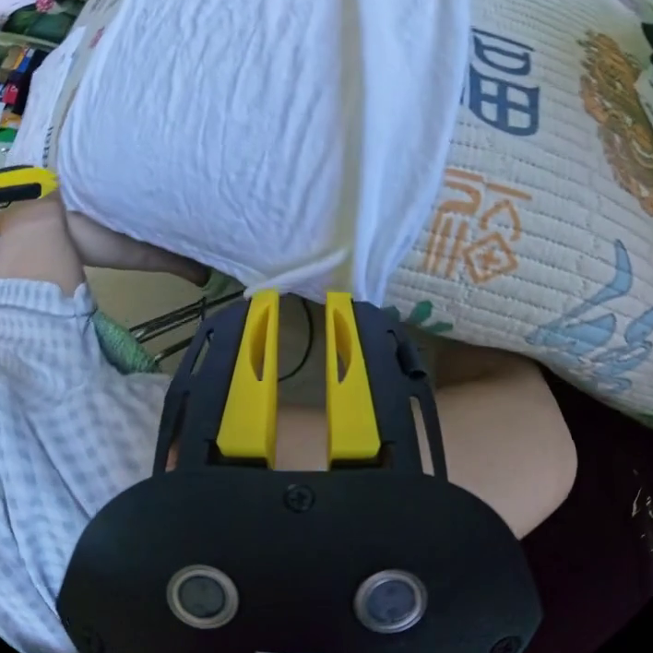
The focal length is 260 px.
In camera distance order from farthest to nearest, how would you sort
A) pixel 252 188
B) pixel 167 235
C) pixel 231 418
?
1. pixel 167 235
2. pixel 252 188
3. pixel 231 418

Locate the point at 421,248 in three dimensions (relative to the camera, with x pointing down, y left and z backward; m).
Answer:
(-0.048, -0.061, -0.153)

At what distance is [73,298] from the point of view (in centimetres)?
24.9

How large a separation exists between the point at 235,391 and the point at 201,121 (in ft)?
0.725

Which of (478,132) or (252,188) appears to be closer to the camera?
(478,132)

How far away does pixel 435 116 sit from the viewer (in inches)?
4.64

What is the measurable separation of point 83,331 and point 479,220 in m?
0.425

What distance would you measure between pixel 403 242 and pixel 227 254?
15.8 centimetres

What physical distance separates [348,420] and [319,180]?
0.147m

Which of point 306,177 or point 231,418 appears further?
point 306,177

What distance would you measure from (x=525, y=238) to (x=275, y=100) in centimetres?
19.2

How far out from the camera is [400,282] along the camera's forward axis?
0.569ft

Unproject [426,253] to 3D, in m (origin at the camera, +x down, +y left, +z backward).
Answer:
(-0.045, -0.064, -0.154)

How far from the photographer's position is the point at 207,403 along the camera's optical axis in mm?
69

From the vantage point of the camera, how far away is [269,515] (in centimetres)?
4.5

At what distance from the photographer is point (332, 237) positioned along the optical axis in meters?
0.169

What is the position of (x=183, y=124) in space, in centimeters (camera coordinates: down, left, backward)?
(-17.8, 12.5, -16.0)

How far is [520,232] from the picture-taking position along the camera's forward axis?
0.126 meters

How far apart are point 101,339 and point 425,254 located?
0.384 m

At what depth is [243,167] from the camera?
6.41 inches

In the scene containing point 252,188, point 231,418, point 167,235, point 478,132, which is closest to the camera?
point 231,418

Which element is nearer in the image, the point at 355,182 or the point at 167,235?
the point at 355,182

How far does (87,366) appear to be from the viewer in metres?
0.217
